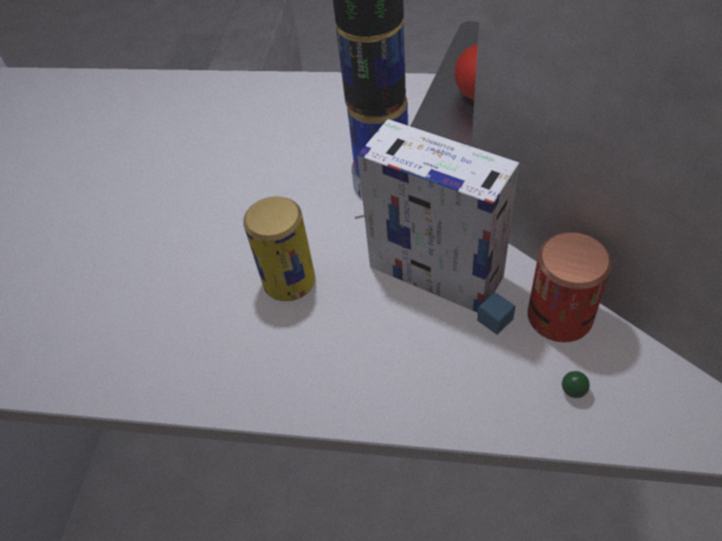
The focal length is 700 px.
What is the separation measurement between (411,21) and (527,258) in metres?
1.906

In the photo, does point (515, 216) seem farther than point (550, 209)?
Yes

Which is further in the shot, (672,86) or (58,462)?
(58,462)

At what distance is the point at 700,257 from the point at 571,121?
0.578ft

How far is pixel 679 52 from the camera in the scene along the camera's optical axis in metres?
0.544

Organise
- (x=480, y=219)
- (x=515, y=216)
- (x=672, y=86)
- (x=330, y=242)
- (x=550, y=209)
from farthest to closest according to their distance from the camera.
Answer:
1. (x=330, y=242)
2. (x=515, y=216)
3. (x=550, y=209)
4. (x=480, y=219)
5. (x=672, y=86)

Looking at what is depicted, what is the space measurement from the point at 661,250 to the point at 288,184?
1.636 ft

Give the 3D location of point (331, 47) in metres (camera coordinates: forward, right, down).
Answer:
(2.479, -0.104, -0.796)

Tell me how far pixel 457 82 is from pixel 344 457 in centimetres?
87.4

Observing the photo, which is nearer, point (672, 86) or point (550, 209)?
point (672, 86)

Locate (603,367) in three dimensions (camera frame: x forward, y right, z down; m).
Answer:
(0.758, 0.264, 0.106)

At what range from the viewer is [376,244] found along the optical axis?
82.3 cm

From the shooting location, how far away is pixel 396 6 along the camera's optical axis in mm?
713

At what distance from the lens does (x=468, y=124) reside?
3.333ft

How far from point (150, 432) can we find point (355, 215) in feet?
1.220

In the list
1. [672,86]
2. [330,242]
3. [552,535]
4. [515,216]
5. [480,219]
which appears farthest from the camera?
[552,535]

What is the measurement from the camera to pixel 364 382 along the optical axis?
0.770 meters

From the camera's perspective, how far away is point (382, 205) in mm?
760

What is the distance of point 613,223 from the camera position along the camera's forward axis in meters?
0.713

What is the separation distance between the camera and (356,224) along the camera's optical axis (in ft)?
2.998

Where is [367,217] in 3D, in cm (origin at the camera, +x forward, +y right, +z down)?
(79.2, 0.8, -6.0)

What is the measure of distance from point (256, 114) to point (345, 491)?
0.834 metres

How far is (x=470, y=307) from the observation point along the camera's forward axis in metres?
0.812
